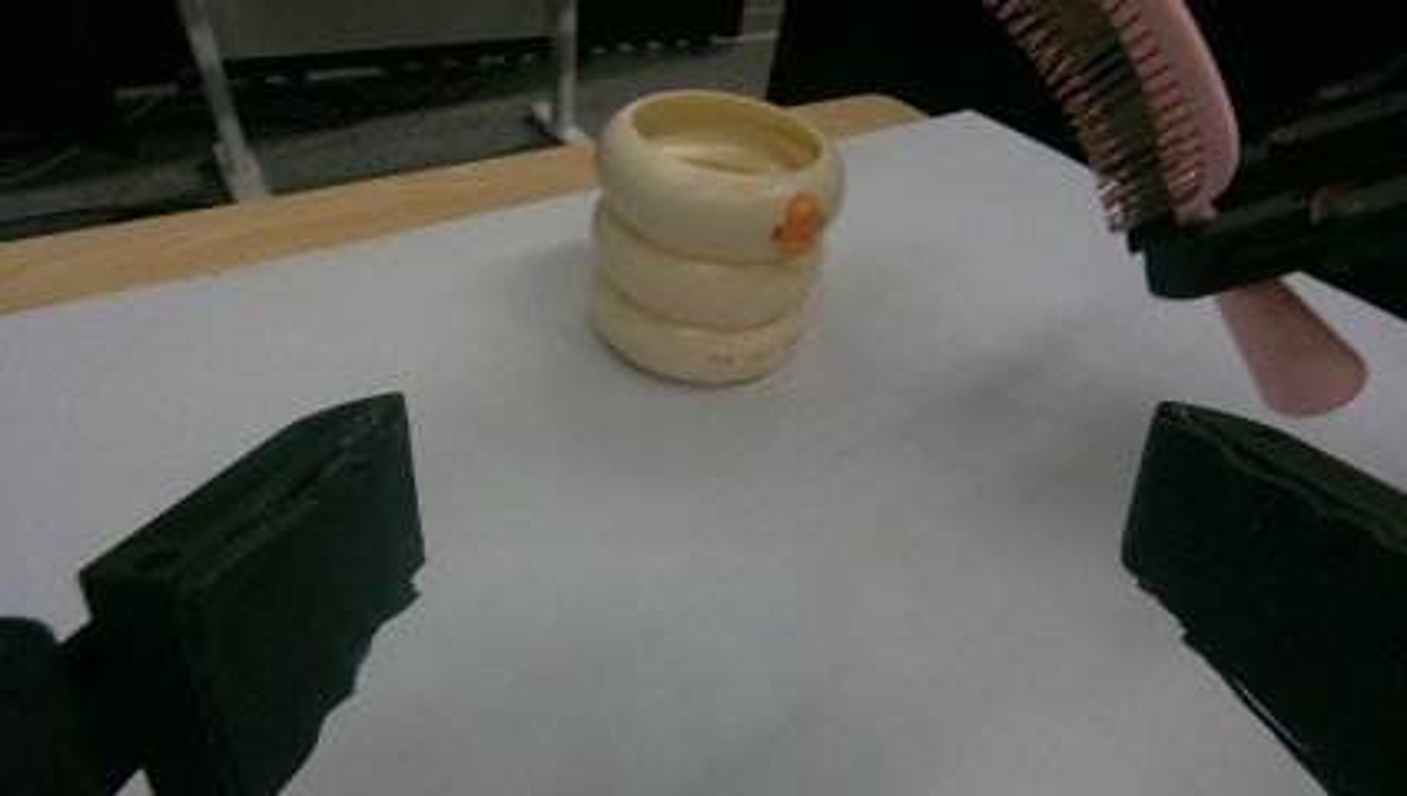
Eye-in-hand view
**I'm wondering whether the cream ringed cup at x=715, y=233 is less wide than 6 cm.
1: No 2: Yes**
1: No

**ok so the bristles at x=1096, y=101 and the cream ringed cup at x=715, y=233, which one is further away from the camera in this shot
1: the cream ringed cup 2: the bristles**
1: the cream ringed cup

